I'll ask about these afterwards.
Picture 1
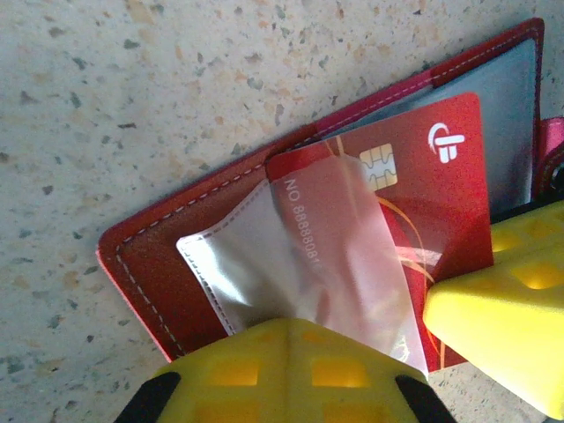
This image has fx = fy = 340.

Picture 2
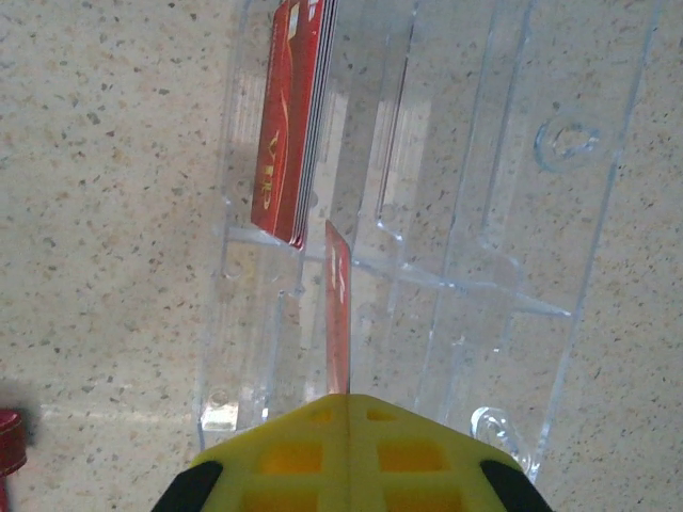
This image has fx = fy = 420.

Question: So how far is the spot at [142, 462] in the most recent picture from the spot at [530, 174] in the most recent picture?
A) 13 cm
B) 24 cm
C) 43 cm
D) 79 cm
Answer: B

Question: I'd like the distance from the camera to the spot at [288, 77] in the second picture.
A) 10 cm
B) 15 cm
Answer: B

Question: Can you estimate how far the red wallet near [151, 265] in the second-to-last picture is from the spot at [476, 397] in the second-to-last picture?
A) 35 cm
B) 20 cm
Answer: B

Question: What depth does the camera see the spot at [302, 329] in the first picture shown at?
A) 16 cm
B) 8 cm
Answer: B

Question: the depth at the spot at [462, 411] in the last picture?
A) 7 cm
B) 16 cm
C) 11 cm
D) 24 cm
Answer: D

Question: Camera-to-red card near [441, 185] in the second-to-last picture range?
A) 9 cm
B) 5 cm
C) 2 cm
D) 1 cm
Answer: A

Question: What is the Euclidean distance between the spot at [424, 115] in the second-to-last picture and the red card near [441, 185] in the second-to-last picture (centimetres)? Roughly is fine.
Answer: 2 cm

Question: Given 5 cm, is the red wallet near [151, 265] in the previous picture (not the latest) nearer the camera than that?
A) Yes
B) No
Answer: B

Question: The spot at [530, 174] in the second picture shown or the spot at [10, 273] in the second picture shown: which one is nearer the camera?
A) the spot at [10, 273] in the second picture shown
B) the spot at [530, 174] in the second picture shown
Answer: A

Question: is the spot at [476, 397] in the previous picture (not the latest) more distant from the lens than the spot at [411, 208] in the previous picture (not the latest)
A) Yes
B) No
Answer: A

